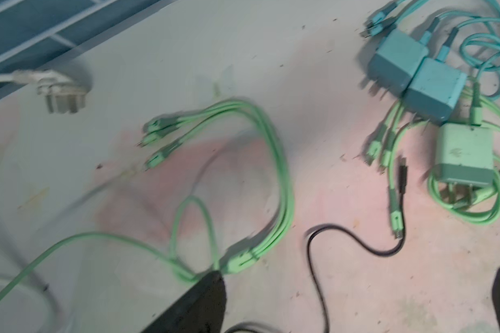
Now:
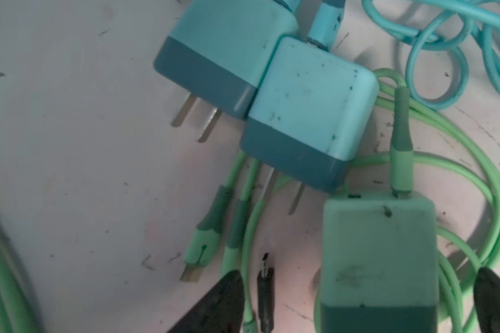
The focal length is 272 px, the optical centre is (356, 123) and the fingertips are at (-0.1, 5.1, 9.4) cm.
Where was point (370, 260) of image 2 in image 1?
[464, 147]
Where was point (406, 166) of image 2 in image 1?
[479, 114]
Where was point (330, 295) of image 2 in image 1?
[445, 159]
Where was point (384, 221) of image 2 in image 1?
[470, 132]
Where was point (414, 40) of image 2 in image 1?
[480, 66]
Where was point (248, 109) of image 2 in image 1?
[408, 85]
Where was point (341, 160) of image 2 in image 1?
[451, 108]
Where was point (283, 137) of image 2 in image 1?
[426, 96]
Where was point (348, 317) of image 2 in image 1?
[453, 168]
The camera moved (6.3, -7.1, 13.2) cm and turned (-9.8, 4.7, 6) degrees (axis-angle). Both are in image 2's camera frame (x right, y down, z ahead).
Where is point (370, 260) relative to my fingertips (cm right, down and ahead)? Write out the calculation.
In image 1: (464, 147)
Lens distortion: small
With the camera's turn undone = (464, 147) rotated by (9.8, -4.7, -6) degrees = (439, 90)
Disparity in y = 90 − 260 = -170 px
Pixels from centre = 90 − 123 = -33 px
Depth = (focal length × move down − pixels from centre × move ahead) ÷ disparity = (272 × (-7.1) − (-33) × 13.2) ÷ (-170) = (-1931.2 − (-435.6)) ÷ (-170) = -1495.6 ÷ (-170) = 8.8 cm
Right of the camera ≈ 0.4 cm
Down from the camera ≈ 4.1 cm
Offset = (right, down, depth) − fingertips = (0.4, 4.1, 8.8) − (-0.1, 5.1, 9.4) = (0.5, -1.0, -0.6) cm
Between the fingers? maybe
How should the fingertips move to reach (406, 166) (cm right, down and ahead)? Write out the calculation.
In image 1: (479, 114)
Lens distortion: small
With the camera's turn undone = (479, 114) rotated by (9.8, -4.7, -6) degrees = (452, 56)
Disparity in y = 56 − 166 = -110 px
Pixels from centre = 56 − 123 = -67 px
Depth = (focal length × move down − pixels from centre × move ahead) ÷ disparity = (272 × (-7.1) − (-67) × 13.2) ÷ (-110) = (-1931.2 − (-884.4)) ÷ (-110) = -1046.8 ÷ (-110) = 9.5 cm
Right of the camera = (x − centre x) × depth ÷ focal length = (406 − 356) × 9.5 ÷ 272 = 1.7 cm
Down from the camera = (y − centre y) × depth ÷ focal length = (166 − 123) × 9.5 ÷ 272 = 1.5 cm
Offset = (right, down, depth) − fingertips = (1.7, 1.5, 9.5) − (-0.1, 5.1, 9.4) = (1.8, -3.6, 0.1) cm
Between the fingers? no
